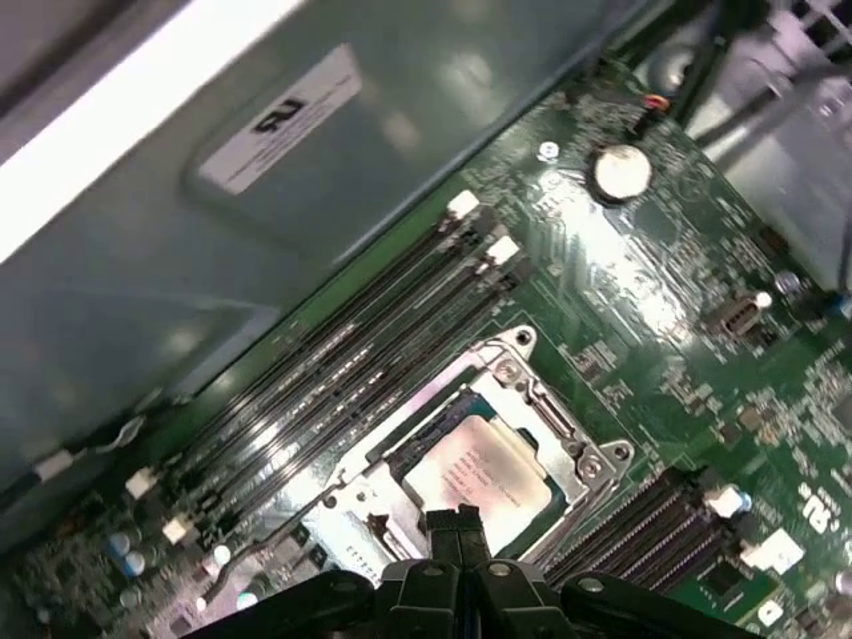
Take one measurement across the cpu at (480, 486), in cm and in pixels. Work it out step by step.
Real span ~ 4.4 cm
Edges: (438, 442), (522, 530)
Apparent span = sqrt((522 - 438)**2 + (530 - 442)**2) = 122 px
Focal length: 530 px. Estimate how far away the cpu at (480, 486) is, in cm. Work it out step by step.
Depth = focal length * real span / apparent span = 530 * 4.4 / 122 = 19.1 cm
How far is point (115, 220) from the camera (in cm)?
7.7
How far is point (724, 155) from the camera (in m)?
0.21
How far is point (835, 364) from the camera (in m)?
0.19
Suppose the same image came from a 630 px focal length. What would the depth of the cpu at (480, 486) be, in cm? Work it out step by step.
Depth = focal length * real span / apparent span = 630 * 4.4 / 122 = 22.7 cm
